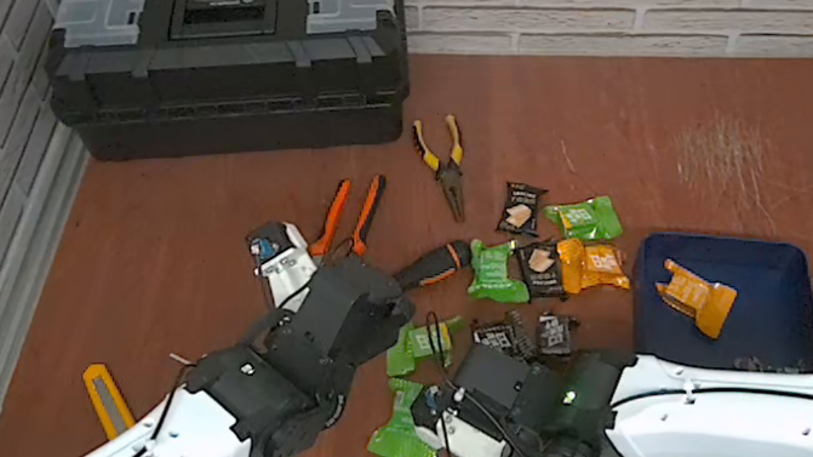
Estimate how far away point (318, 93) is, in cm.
103.5
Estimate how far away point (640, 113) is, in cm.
117.6
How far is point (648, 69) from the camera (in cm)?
122.8
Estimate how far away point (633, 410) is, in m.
0.58
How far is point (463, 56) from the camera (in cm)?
125.7
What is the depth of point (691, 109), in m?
1.19
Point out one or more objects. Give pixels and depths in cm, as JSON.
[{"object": "black plastic toolbox", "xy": [204, 53], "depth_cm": 98.9}, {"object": "yellow handled pliers", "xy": [458, 148], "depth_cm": 111.5}]
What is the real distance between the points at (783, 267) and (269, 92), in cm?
62.4
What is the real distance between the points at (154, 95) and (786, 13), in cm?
84.6
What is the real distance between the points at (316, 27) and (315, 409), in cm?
52.2
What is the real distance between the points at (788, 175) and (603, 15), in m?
0.33
